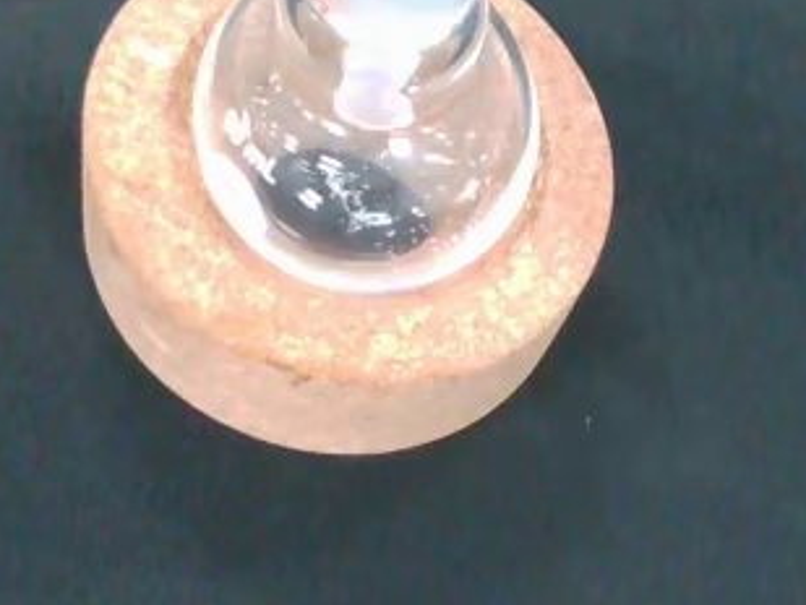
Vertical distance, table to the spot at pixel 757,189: 0.0 cm
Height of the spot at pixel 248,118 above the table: 4.0 cm
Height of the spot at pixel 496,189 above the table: 3.7 cm
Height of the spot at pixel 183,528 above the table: 0.0 cm
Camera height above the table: 23.4 cm
